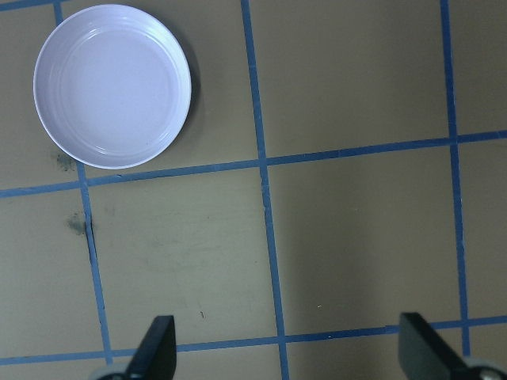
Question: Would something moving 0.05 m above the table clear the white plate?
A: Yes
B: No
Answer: A

